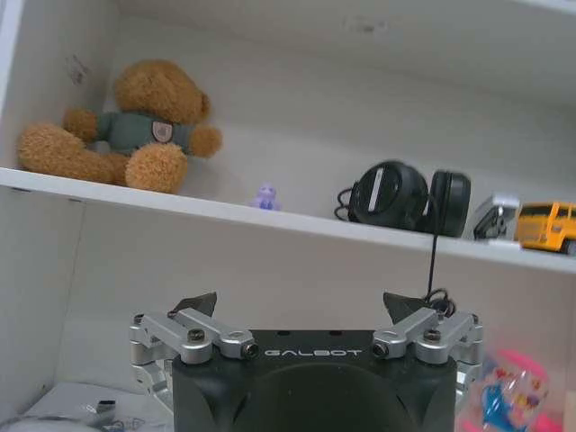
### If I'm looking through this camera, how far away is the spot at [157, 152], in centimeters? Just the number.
42.6

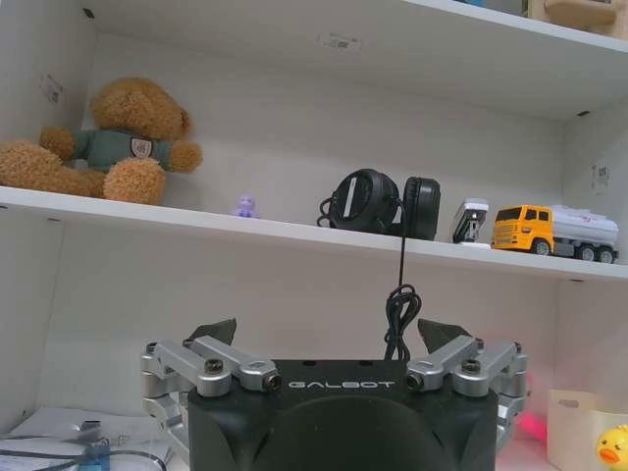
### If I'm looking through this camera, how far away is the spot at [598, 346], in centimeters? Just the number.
70.2

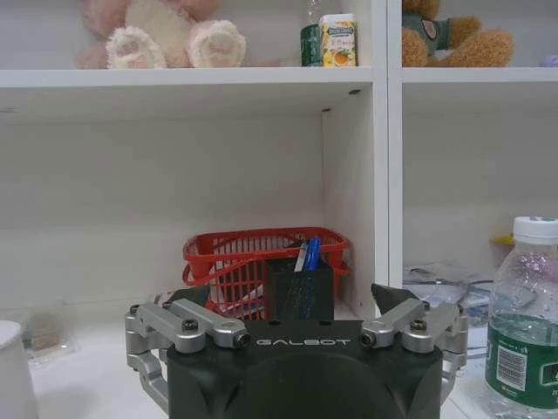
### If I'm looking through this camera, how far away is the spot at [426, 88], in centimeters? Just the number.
45.4

